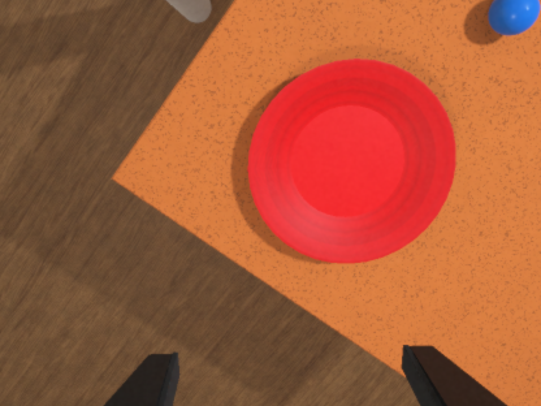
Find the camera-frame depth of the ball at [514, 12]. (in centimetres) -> 35.3 cm.
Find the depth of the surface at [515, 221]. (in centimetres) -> 45.2 cm.
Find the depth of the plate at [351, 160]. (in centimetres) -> 41.9 cm.
